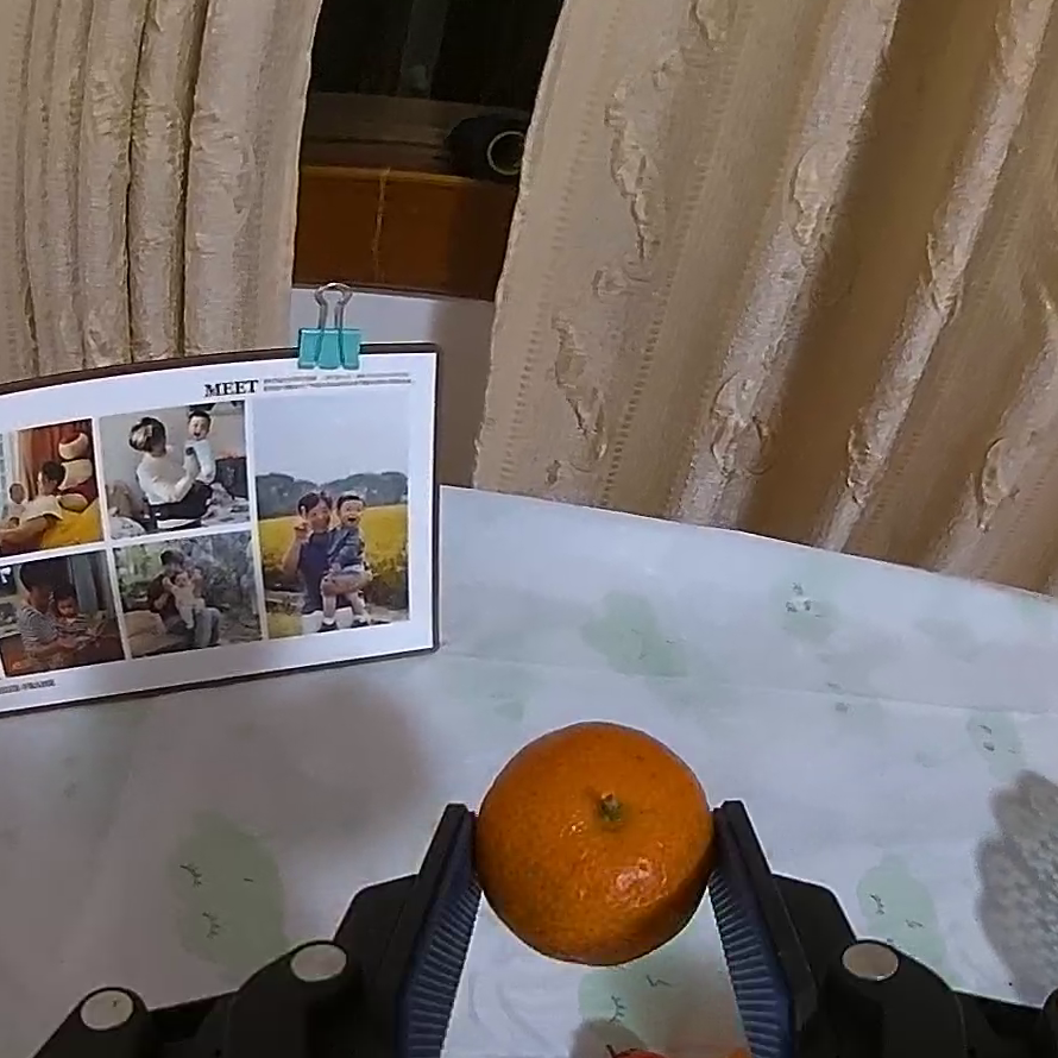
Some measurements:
What does the orange at (591, 825) measure across?
3.7 cm
Depth reading at the orange at (591, 825)?
10.7 cm
